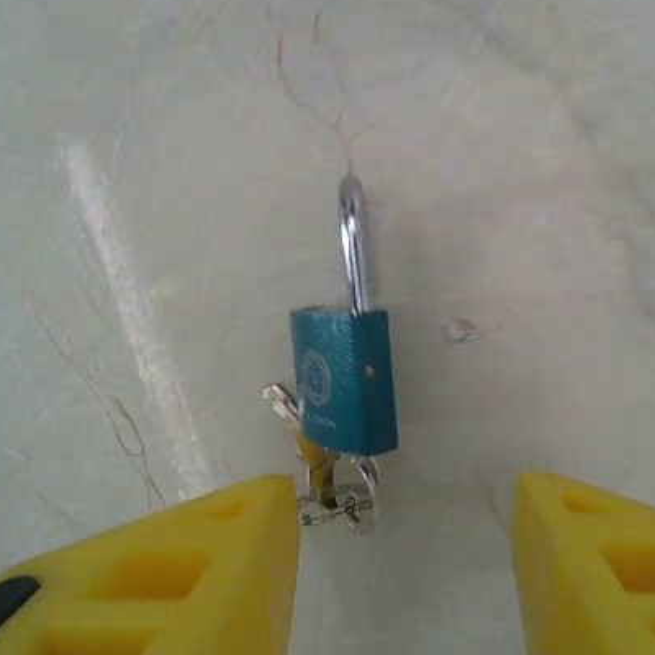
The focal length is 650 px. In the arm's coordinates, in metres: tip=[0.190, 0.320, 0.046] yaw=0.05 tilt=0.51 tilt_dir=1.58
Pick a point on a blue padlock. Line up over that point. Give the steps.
Blue padlock: at (344, 379)
Spot straight below the gripper: (399, 451)
Error right in the picture ~ -0.009 m
Error up in the picture ~ 0.017 m
Picture right, in the arm's axes = (cos(yaw), sin(yaw)) = (cos(0.05), sin(0.05)) = (0.999, 0.050)
Picture up, in the arm's axes = (-sin(yaw), cos(yaw)) = (-0.050, 0.999)
Move = error right * picture right + error up * picture up = -0.009 * (0.999, 0.050) + 0.017 * (-0.050, 0.999) = (-0.010, 0.017) m
New position = tip + move = (0.190, 0.320) + (-0.010, 0.017) = (0.180, 0.337) m
Distance to move = sqrt((-0.010)**2 + 0.017**2) = 0.01972 m
Lined up already (within 0.02 m)? 0.01972 < 0.02, so yes
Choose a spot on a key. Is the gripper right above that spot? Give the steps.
Key: at (310, 457)
Spot straight below the gripper: (399, 451)
Error right in the picture ~ -0.017 m
Error up in the picture ~ 0.001 m
Picture right, in the arm's axes = (cos(yaw), sin(yaw)) = (cos(0.05), sin(0.05)) = (0.999, 0.050)
Picture up, in the arm's axes = (-sin(yaw), cos(yaw)) = (-0.050, 0.999)
Move = error right * picture right + error up * picture up = -0.017 * (0.999, 0.050) + 0.001 * (-0.050, 0.999) = (-0.017, 0.000) m
New position = tip + move = (0.190, 0.320) + (-0.017, 0.000) = (0.173, 0.320) m
Distance to move = sqrt((-0.017)**2 + 0.000**2) = 0.017 m
Lined up (within 0.02 m)? 0.017 < 0.02, so yes
